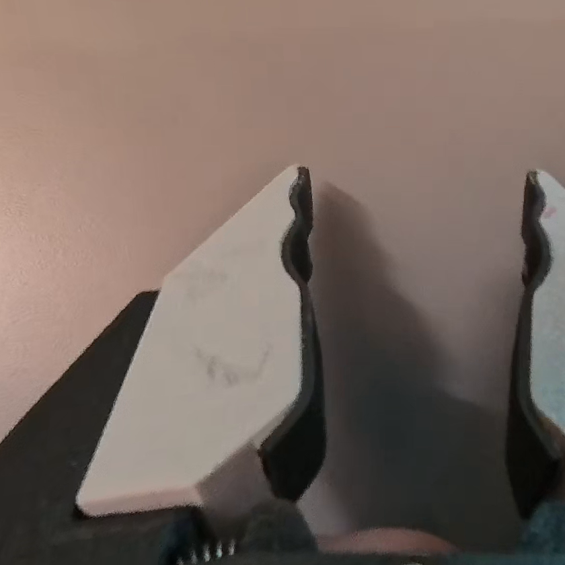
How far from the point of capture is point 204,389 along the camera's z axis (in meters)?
0.082

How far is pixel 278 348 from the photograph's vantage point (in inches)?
3.35

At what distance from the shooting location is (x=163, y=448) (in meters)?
0.076

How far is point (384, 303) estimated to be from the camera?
0.554ft

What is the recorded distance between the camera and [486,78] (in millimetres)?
176

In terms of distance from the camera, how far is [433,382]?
0.551ft
